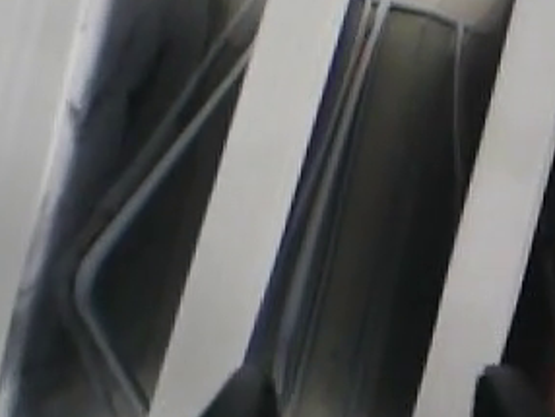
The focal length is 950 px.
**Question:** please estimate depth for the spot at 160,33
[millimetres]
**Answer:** About 192 millimetres

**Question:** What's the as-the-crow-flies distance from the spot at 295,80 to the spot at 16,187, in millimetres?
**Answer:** About 44 millimetres

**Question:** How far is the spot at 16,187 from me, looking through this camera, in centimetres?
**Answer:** About 14.7 centimetres

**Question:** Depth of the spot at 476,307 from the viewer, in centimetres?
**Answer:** About 14.6 centimetres

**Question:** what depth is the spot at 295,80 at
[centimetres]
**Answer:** About 14.9 centimetres

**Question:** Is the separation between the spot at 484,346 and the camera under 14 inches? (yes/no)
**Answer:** Yes

